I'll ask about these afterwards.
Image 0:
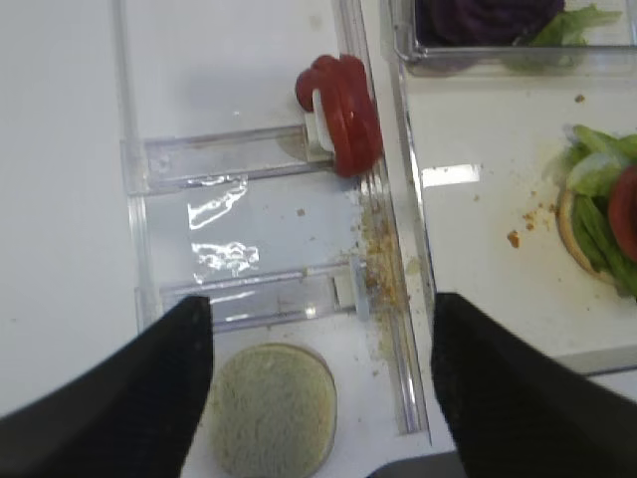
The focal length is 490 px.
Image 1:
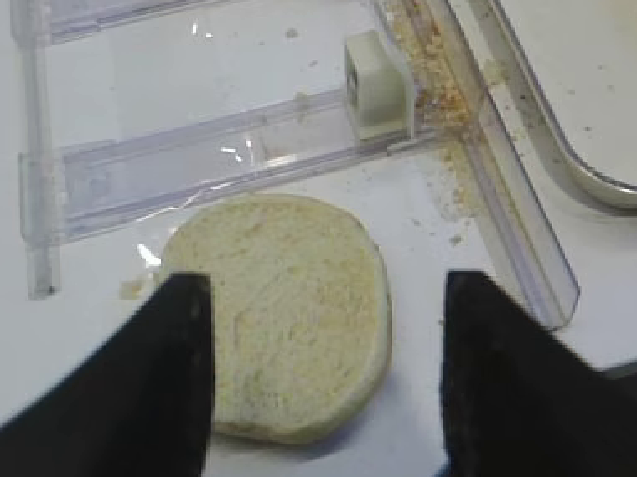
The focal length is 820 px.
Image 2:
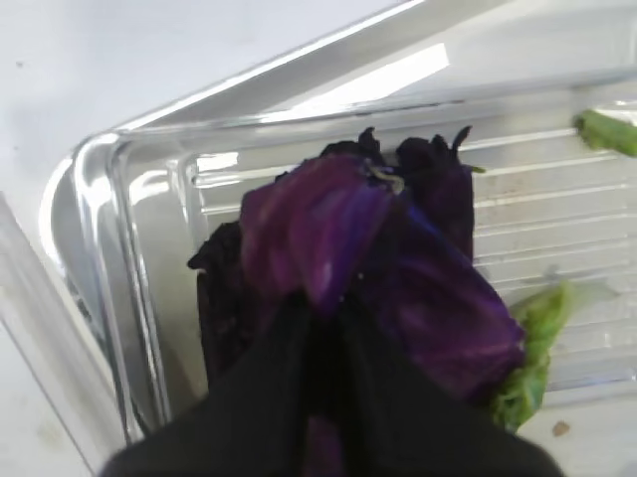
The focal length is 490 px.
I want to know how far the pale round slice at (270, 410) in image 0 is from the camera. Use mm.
319

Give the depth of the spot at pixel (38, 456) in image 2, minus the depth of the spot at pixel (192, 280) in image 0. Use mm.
-147

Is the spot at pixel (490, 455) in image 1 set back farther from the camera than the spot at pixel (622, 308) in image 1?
No.

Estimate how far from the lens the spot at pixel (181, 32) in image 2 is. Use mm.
172

